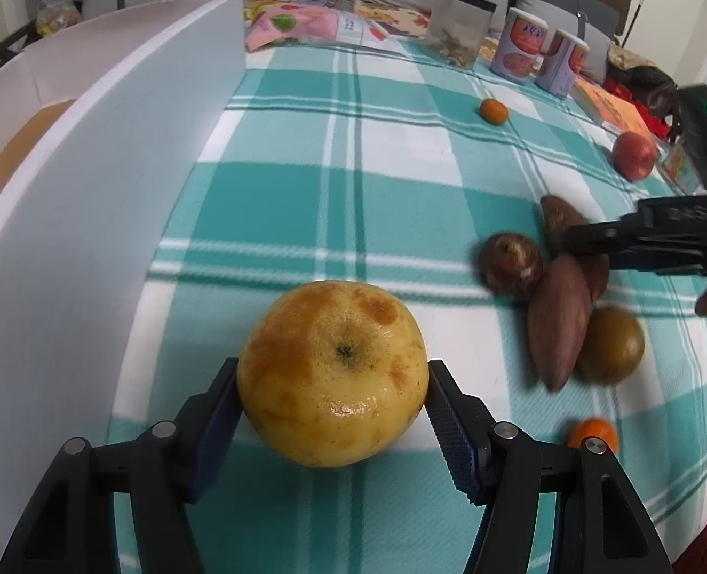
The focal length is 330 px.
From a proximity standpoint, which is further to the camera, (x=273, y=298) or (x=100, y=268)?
(x=273, y=298)

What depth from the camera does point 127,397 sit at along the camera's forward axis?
0.413 feet

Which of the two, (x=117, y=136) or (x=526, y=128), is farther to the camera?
(x=526, y=128)

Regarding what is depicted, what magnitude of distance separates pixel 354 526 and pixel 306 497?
25mm

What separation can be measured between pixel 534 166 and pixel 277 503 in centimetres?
33.2

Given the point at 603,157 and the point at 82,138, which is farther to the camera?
the point at 603,157

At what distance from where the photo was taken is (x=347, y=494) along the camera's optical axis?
0.404 feet

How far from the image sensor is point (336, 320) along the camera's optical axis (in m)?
0.094

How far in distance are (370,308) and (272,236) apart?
0.106 metres

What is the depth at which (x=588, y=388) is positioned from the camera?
0.533ft

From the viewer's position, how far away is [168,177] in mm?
169

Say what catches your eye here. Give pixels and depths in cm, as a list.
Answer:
- white flat panel [87, 225]: 9.8 cm

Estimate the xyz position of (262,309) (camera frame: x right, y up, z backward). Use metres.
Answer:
(-0.046, -0.011, -0.161)

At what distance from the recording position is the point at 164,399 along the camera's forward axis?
130 mm

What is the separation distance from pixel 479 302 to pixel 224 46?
27.5cm

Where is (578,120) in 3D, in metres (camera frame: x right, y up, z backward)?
(0.361, 0.256, -0.380)

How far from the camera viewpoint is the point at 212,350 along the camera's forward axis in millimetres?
146

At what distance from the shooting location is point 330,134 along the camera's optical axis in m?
0.241
